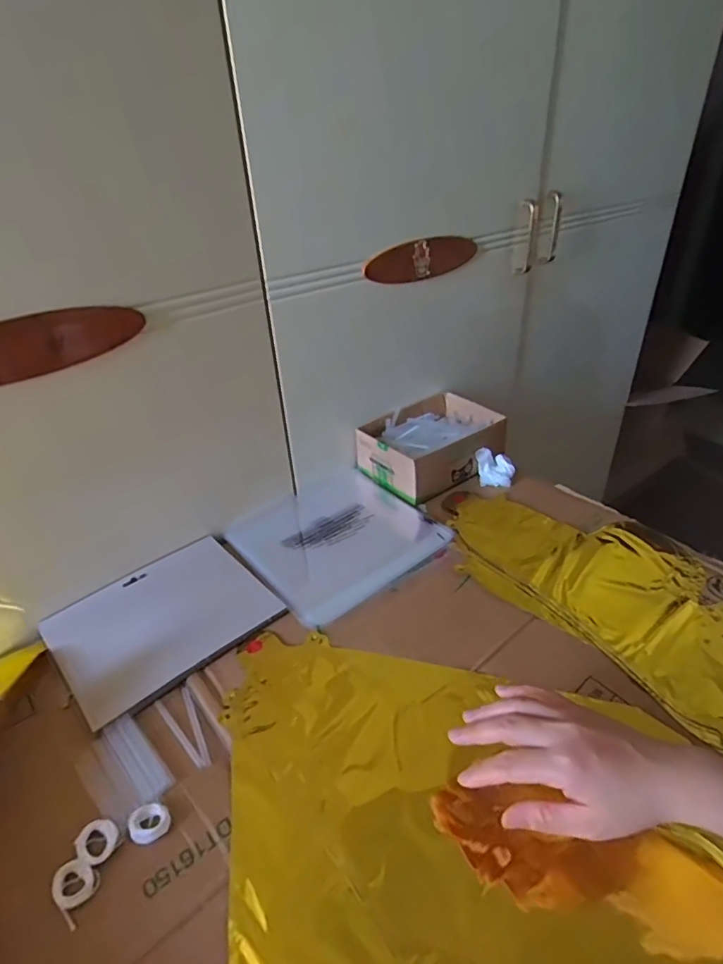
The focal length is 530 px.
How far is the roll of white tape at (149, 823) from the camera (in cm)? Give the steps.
Edge pixels: (127, 823), (172, 823)
Real size: about 3.2 cm
Size in pixels = 172 - 127 = 45 px
Distance = focal length * real size / size in pixels = 530 * 3.2 / 45 = 37.7 cm
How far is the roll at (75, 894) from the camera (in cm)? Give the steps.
Edge pixels: (98, 870), (67, 926)
Real size: about 4.2 cm
Size in pixels = sqrt((98 - 67)^2 + (926 - 870)^2) = 64 px
Distance = focal length * real size / size in pixels = 530 * 4.2 / 64 = 34.8 cm
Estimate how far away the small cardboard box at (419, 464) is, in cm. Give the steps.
Edge pixels: (369, 478), (500, 413)
Real size: about 21.0 cm
Size in pixels = sqrt((500 - 369)^2 + (478 - 413)^2) = 146 px
Distance = focal length * real size / size in pixels = 530 * 21.0 / 146 = 76.2 cm
